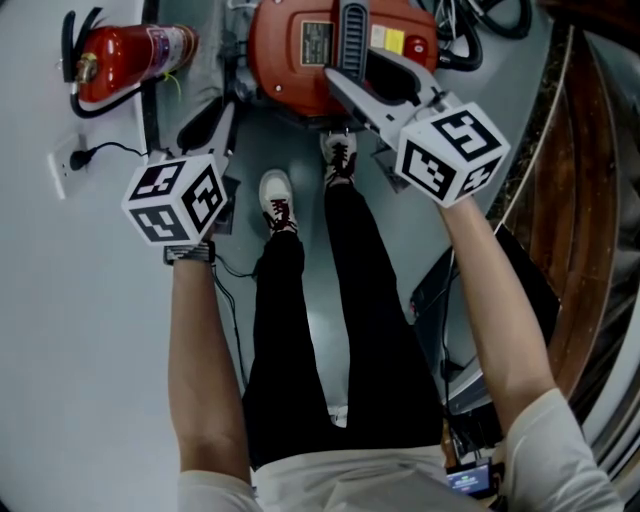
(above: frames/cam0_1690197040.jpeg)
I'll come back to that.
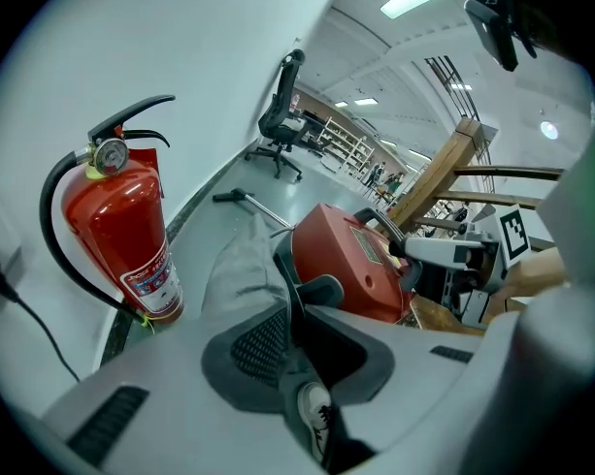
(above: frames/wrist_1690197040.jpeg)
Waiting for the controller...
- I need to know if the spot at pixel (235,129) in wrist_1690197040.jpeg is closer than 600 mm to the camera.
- nope
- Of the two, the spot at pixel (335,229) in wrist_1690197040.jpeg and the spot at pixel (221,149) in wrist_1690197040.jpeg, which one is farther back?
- the spot at pixel (221,149) in wrist_1690197040.jpeg
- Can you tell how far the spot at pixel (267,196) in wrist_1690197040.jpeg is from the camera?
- 1018 mm
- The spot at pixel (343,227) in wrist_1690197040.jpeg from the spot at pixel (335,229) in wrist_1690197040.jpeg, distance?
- 23 mm
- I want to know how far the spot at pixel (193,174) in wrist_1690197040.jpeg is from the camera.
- 472 mm
